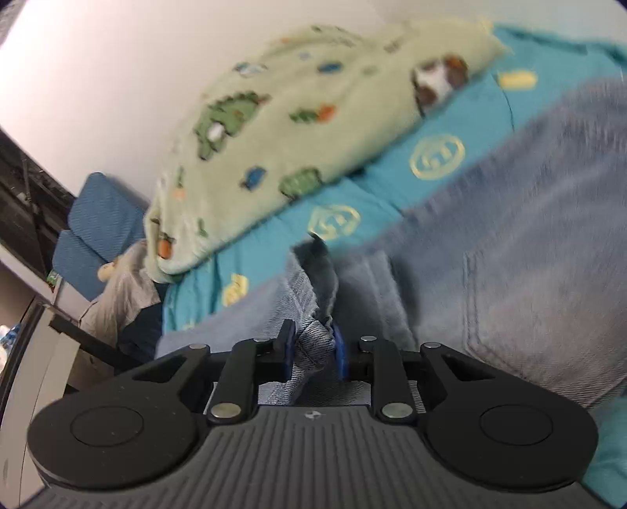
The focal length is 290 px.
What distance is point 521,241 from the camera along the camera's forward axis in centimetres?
14.1

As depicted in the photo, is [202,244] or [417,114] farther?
[202,244]

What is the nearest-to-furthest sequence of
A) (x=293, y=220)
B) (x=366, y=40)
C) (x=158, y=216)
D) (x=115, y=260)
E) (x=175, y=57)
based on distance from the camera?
(x=293, y=220)
(x=366, y=40)
(x=158, y=216)
(x=175, y=57)
(x=115, y=260)

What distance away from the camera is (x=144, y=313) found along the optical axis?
35.67 inches

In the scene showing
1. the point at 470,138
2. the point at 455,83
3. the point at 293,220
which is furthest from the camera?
the point at 293,220

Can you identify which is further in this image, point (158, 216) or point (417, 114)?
point (158, 216)

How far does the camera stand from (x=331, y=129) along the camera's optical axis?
43.3 centimetres

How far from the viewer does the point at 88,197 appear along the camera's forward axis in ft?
3.217

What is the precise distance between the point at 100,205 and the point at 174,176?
0.705 metres

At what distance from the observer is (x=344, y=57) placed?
51.7cm

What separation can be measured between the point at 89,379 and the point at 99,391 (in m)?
1.366

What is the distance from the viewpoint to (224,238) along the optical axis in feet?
1.795

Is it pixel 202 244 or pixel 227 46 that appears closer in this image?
pixel 202 244

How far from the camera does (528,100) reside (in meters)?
0.233

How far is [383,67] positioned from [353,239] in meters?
0.298

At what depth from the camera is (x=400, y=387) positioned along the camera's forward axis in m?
0.066

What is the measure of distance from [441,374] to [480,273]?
0.115 metres

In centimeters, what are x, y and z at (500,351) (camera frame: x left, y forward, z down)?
(-9.2, 11.7, 4.8)

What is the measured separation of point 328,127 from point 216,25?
80.7 centimetres

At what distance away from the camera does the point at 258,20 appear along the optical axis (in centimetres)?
79.0

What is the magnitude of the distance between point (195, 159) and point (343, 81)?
0.354 m

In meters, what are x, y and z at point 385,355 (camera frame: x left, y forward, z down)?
(-0.022, 0.086, 0.032)

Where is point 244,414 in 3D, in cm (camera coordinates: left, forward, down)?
(1.5, 5.6, 3.5)
